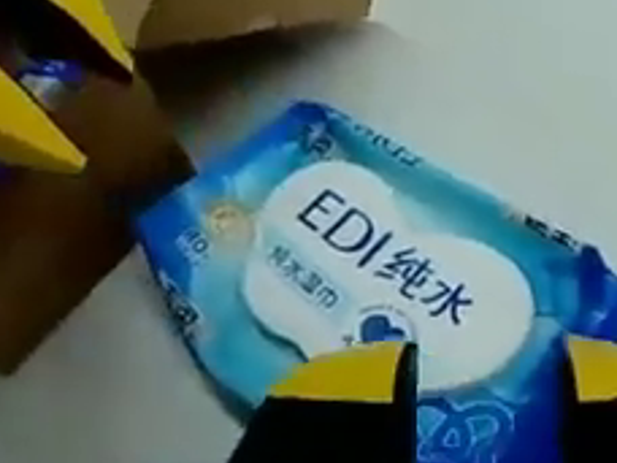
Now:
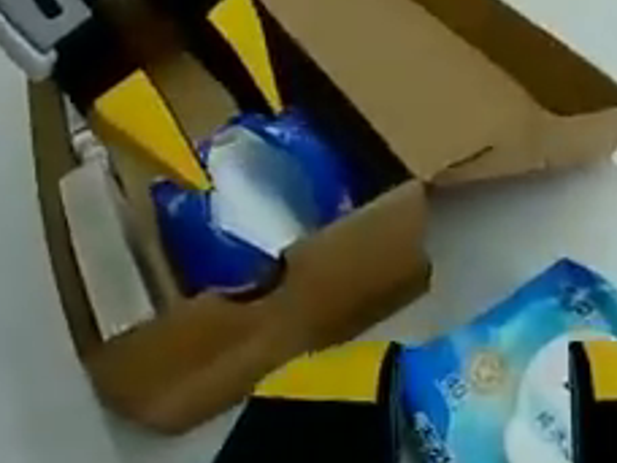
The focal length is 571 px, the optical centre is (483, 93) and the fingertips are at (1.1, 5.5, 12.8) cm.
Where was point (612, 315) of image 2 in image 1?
[346, 141]
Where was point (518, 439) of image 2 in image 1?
[256, 280]
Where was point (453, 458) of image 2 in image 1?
[200, 315]
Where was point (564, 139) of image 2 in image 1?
out of view
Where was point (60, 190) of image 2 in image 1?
out of view
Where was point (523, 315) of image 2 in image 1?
[258, 161]
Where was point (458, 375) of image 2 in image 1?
[197, 228]
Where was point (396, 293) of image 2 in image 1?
[157, 179]
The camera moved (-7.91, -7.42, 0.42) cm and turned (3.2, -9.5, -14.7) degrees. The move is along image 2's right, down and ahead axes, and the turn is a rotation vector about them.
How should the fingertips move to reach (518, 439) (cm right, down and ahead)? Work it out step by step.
Match in image 1: (256, 280)
Lens distortion: too large to triangulate
Depth ≈ 18.9 cm
Right of the camera ≈ 1.3 cm
Down from the camera ≈ 13.3 cm
Offset = (right, down, depth) − fingertips = (1.3, 13.3, 18.9) − (1.1, 5.5, 12.8) = (0.2, 7.8, 6.1) cm
If I closed now, would that point be between the fingertips? no
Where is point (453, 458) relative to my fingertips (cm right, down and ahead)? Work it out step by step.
Match in image 1: (200, 315)
Lens distortion: too large to triangulate
Depth ≈ 18.5 cm
Right of the camera ≈ -1.2 cm
Down from the camera ≈ 13.9 cm
Offset = (right, down, depth) − fingertips = (-1.2, 13.9, 18.5) − (1.1, 5.5, 12.8) = (-2.3, 8.4, 5.7) cm
If I closed now, would that point be between the fingertips? no
